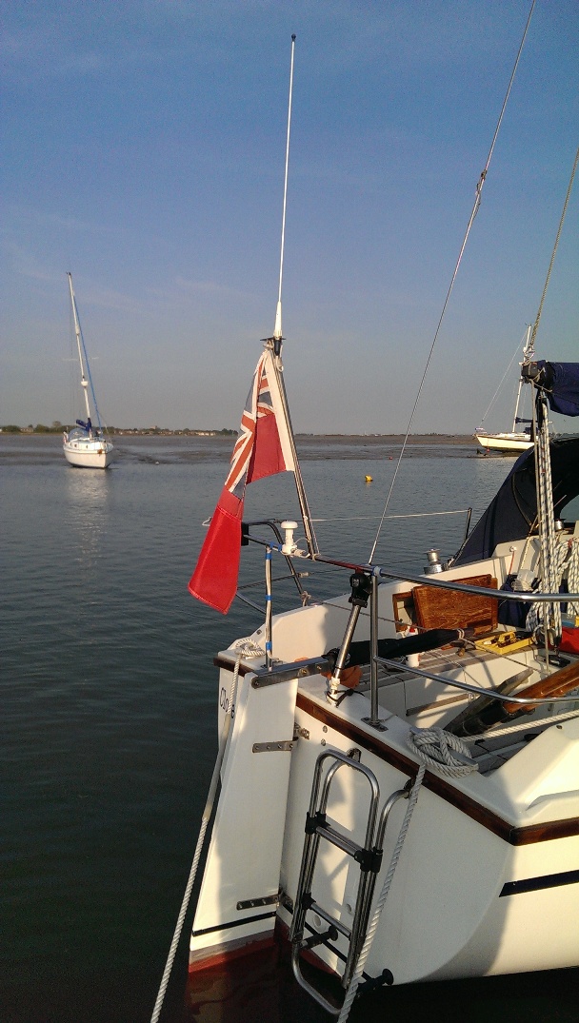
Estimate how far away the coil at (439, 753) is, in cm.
238.8
